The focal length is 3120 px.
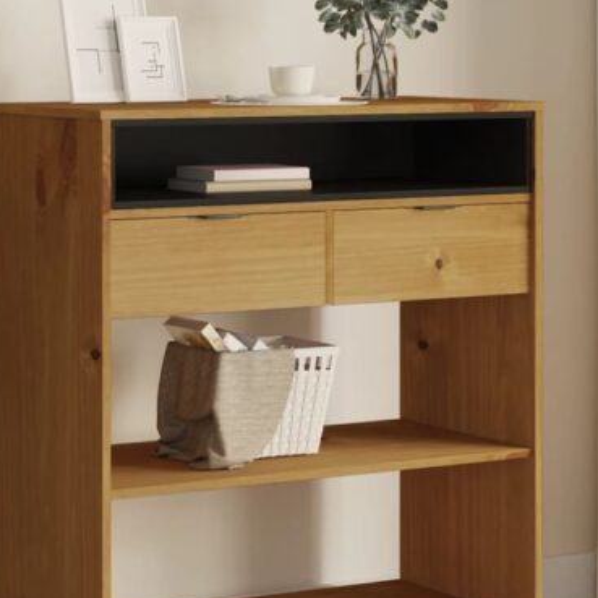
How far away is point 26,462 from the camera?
18.1 feet

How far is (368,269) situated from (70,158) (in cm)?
61

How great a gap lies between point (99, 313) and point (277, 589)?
1.50 m

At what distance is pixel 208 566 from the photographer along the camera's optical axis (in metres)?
6.31

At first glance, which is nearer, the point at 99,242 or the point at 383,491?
the point at 99,242

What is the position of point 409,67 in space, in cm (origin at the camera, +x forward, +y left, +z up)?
(654, -23, 48)

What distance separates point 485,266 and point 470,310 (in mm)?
359

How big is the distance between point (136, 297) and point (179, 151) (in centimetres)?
81

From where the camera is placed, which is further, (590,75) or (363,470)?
(590,75)

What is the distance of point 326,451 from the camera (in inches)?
227

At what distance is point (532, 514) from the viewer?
230 inches

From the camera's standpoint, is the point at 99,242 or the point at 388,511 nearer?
the point at 99,242

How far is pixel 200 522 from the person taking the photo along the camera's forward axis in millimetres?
6288

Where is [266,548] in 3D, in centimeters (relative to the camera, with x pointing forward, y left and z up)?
(641, 7, -51)

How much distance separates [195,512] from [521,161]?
1.05 metres

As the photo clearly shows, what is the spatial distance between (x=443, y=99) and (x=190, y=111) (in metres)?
0.68

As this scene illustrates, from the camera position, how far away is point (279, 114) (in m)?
5.31

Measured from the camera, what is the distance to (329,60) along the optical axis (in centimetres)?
635

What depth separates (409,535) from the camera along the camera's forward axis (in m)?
6.40

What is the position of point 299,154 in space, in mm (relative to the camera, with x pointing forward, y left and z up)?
(6113, 0, 282)

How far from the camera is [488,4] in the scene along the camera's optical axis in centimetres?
665
